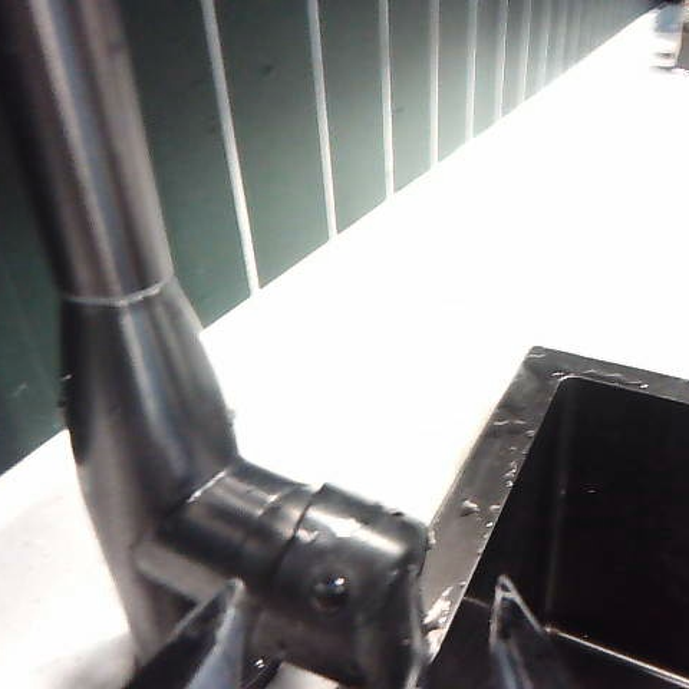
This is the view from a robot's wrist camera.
how much do we shift the wrist sideways to center the fingers on the faucet located at 244,563
Use inches. Use signs: + is right.
-1.4
camera to the faucet located at 244,563 distance pls
Use inches.
6.1
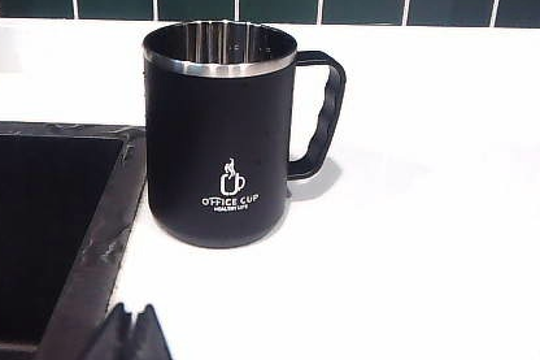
how much do we shift the wrist sideways to center the fingers on the handle located at 301,168
Use inches. Use signs: + is right.
+2.7
camera to the black mug located at 218,77 distance pls
Use inches.
11.3
